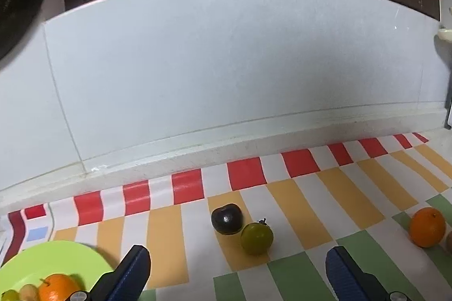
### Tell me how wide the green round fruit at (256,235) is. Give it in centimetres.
I'd put it at 2.9 centimetres.

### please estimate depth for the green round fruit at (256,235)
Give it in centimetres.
It's about 20.3 centimetres away.

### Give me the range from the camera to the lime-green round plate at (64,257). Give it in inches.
Its depth is about 7.7 inches.

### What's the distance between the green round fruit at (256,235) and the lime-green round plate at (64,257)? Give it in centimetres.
About 19.8 centimetres, straight-line.

